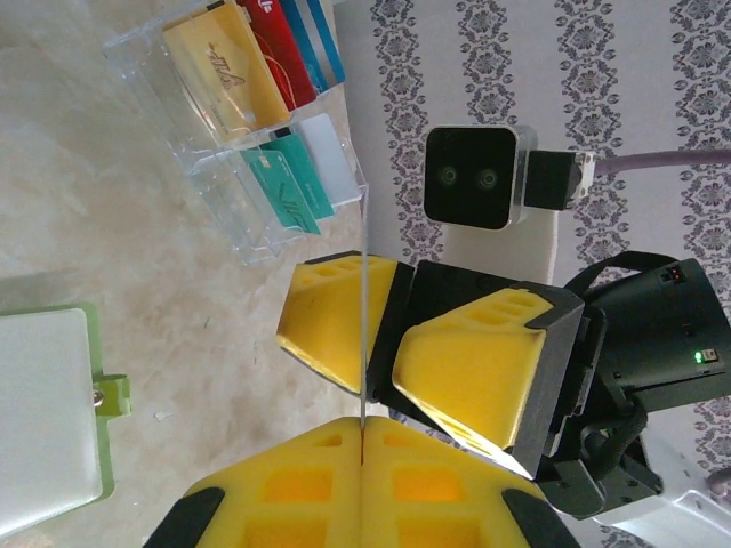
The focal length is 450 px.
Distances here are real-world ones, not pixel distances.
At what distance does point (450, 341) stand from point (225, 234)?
309 mm

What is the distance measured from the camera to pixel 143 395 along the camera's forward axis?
0.969 feet

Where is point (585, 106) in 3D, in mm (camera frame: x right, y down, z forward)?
(320, -241, 627)

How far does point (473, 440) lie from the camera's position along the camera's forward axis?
127mm

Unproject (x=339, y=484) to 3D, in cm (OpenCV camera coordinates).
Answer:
(-0.3, 3.0, 6.5)

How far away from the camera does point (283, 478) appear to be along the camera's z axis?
0.071 metres

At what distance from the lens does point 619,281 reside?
0.760 feet

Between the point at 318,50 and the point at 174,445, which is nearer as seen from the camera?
the point at 174,445

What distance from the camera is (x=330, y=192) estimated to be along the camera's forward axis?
0.418 meters

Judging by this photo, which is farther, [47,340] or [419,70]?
[419,70]

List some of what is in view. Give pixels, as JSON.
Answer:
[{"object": "clear stand", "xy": [246, 233]}, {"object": "card", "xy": [364, 308]}]

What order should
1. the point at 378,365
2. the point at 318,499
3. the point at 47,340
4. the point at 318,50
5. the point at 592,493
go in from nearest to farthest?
the point at 318,499 < the point at 378,365 < the point at 47,340 < the point at 592,493 < the point at 318,50

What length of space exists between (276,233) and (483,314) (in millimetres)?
304

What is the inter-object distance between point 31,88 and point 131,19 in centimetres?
10.6

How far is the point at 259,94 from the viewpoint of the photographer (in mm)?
339

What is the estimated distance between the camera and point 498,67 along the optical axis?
0.661 m

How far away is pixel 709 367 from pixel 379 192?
592 mm

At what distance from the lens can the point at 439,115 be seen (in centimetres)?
70.3
